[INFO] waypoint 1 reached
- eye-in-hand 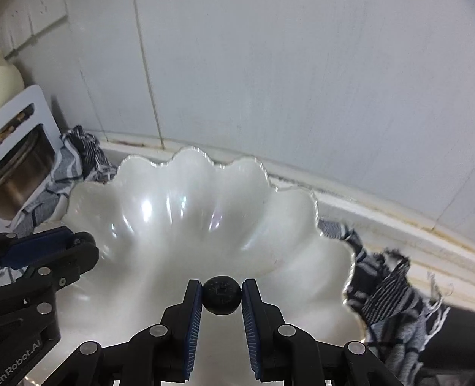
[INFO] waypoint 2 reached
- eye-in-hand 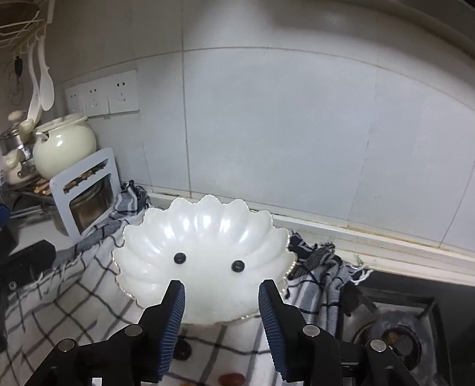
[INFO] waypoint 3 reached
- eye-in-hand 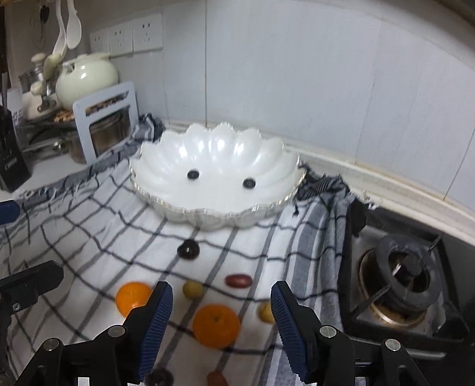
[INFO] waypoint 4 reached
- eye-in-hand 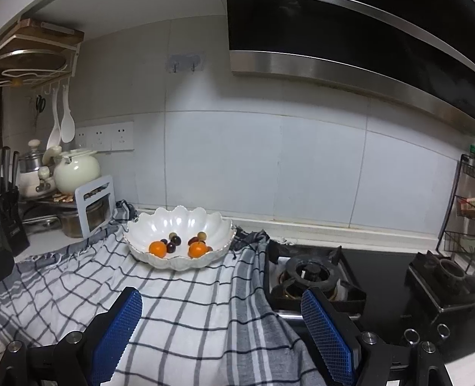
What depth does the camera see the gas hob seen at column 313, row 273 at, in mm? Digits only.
444
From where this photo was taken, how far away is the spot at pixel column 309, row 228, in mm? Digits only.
690
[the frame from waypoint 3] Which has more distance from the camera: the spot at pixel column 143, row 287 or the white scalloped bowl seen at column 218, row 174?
white scalloped bowl seen at column 218, row 174
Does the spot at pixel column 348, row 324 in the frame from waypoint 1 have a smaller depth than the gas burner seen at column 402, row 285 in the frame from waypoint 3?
yes
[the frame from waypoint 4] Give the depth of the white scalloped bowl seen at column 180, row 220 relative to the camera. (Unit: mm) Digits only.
681
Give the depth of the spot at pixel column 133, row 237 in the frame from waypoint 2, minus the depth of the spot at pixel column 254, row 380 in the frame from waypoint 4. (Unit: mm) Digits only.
124
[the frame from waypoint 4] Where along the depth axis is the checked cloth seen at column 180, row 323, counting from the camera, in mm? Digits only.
355
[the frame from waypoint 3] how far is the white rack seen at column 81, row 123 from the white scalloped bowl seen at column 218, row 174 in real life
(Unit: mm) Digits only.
299
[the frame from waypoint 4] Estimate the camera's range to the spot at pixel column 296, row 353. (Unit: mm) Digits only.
287
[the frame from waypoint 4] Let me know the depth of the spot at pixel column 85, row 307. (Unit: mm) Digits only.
344
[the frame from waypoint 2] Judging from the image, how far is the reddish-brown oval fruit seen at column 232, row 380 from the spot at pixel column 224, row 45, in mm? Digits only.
495
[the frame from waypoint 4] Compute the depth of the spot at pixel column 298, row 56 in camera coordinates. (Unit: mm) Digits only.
460
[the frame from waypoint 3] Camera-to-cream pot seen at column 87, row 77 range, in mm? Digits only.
390
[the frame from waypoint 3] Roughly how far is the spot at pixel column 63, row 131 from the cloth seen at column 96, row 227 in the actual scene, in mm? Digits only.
293
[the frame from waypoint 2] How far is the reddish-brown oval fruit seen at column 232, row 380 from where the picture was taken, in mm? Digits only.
213
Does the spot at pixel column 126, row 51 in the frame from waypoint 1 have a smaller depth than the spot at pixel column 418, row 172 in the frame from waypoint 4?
yes
